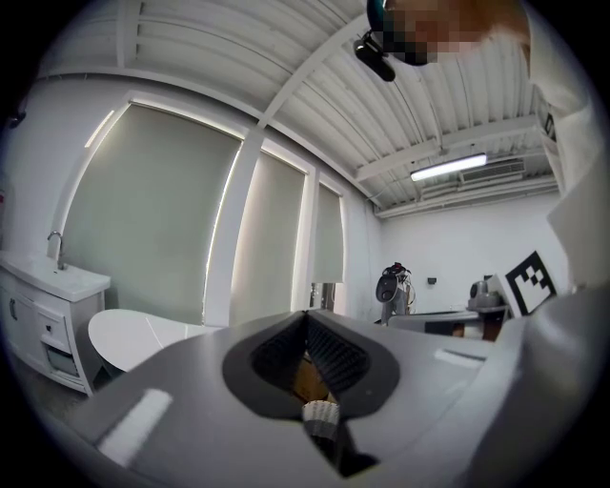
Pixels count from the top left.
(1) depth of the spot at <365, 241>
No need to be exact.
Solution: 101 inches.
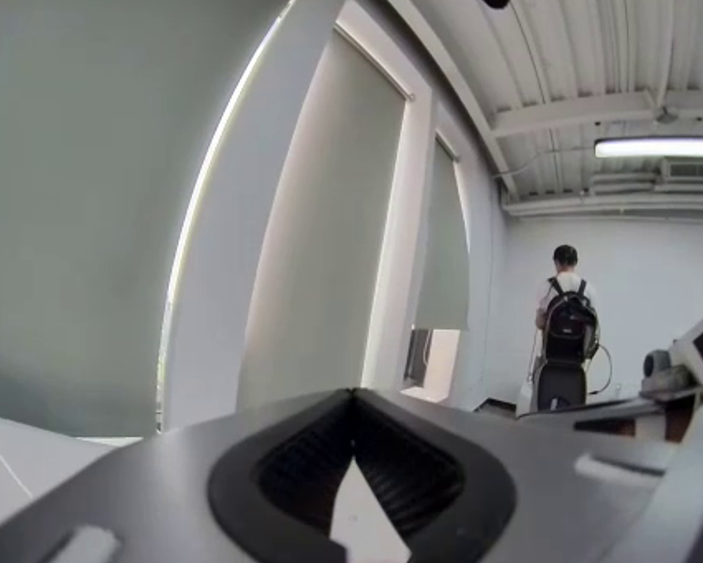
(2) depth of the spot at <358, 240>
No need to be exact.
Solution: 49 inches.
